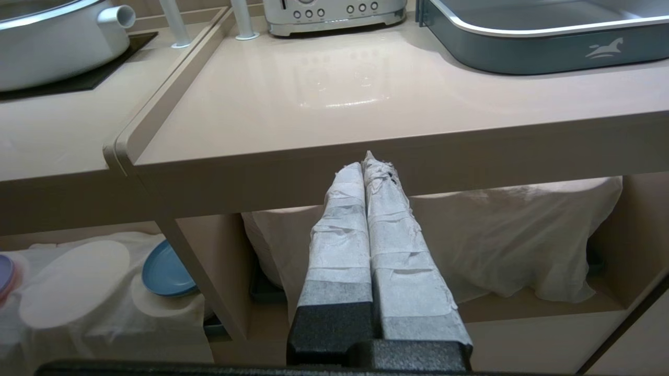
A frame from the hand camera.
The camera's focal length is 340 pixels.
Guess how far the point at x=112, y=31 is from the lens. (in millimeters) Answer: Somewhere near 687mm.
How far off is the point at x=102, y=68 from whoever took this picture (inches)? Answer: About 27.3in from the camera.
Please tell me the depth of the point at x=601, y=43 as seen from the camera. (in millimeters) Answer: Around 454mm.
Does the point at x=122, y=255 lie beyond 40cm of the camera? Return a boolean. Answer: True
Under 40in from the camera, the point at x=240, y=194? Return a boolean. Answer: True
